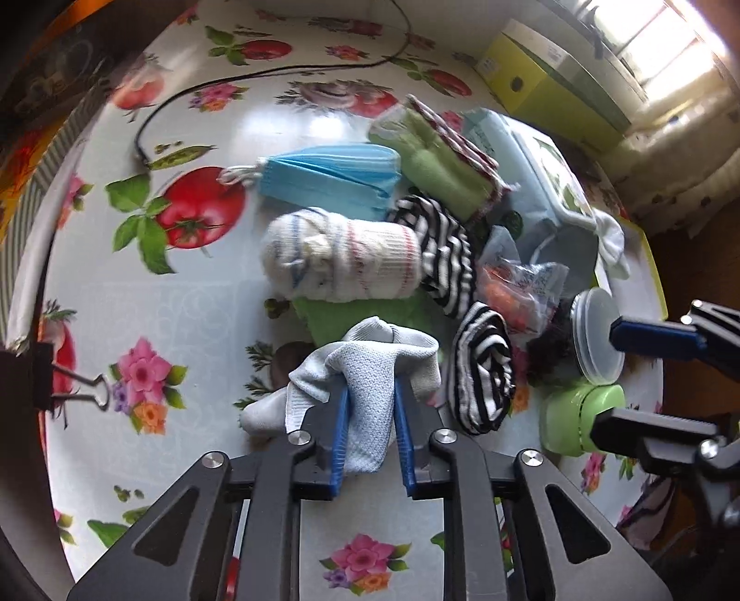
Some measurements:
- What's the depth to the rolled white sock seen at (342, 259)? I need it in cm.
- 12.7 centimetres.
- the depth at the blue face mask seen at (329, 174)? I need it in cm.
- 15.7 centimetres.
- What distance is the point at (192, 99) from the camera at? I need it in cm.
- 17.4 centimetres.
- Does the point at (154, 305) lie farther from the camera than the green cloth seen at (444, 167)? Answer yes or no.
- No.
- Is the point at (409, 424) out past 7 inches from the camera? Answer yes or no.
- No.
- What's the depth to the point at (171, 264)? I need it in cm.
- 14.5 centimetres.
